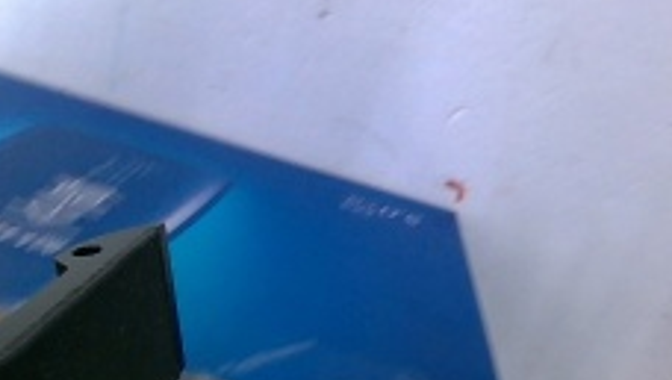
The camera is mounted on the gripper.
point <340, 4> camera depth: 264 millimeters
farthest of point <290, 260> and point <75, 30>: Point <75, 30>
point <154, 145> depth from viewpoint: 253 millimeters
